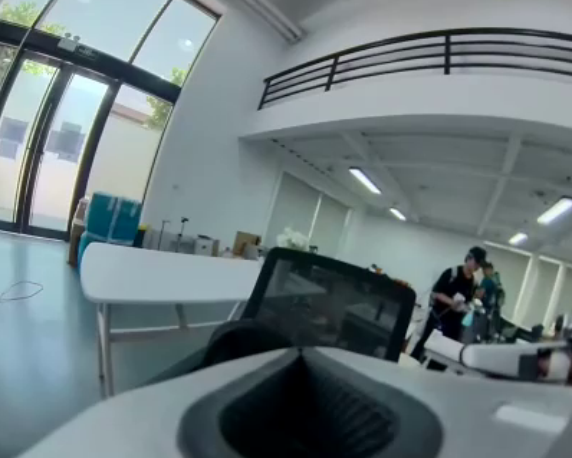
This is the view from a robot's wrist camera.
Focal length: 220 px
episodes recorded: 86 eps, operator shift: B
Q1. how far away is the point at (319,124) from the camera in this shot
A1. 8.2ft

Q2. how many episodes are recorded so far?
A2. 86 eps

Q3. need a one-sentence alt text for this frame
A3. A tilted wide-angle view of a bright white room with tables, a black mesh-backed chair, tall glass doors and people working at the right.

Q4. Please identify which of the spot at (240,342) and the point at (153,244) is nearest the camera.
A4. The spot at (240,342)

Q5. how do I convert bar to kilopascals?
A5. Multiply the value in bar by 100 to get kilopascals.

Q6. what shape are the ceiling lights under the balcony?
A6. long, thin rectangles

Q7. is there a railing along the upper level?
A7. Yes, a dark railing runs along the edge of the upper level.

